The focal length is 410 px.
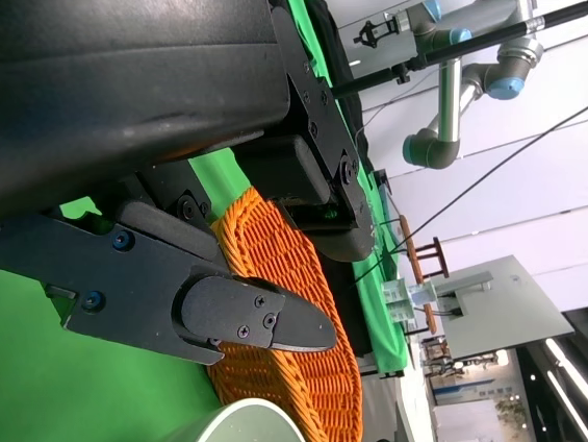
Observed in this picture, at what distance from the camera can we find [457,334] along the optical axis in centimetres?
127.3

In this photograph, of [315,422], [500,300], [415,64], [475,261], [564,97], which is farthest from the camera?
[475,261]

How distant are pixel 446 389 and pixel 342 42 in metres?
4.34

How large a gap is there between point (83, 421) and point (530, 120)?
1882mm

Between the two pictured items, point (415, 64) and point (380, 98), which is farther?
point (380, 98)

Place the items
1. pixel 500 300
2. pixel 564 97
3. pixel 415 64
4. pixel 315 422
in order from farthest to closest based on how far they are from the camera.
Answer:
pixel 564 97
pixel 500 300
pixel 415 64
pixel 315 422

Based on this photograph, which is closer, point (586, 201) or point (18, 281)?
point (18, 281)

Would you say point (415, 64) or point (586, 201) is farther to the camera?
point (586, 201)

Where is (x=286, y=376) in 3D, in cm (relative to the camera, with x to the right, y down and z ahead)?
(-0.5, 11.3, 29.4)

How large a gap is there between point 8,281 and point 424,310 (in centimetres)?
98.7

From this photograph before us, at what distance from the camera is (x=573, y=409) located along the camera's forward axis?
4.19 metres

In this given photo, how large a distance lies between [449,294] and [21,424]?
1432mm

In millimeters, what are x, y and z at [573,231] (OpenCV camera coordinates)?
(1219, 48, 1751)

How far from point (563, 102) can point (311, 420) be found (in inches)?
71.22

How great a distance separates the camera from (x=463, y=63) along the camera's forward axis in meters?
1.50

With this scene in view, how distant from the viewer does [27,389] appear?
20.5 centimetres

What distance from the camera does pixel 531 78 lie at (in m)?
1.60

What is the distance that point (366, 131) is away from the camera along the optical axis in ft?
5.79

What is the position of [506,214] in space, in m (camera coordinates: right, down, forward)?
(0.929, -0.029, 1.773)

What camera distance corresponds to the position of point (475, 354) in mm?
1179

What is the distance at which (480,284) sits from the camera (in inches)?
54.41

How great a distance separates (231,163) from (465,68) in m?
1.28

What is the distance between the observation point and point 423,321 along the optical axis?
1.10 m
